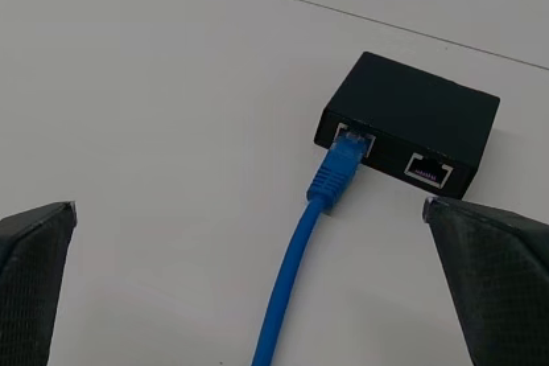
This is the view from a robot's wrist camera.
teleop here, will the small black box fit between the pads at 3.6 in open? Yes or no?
Yes
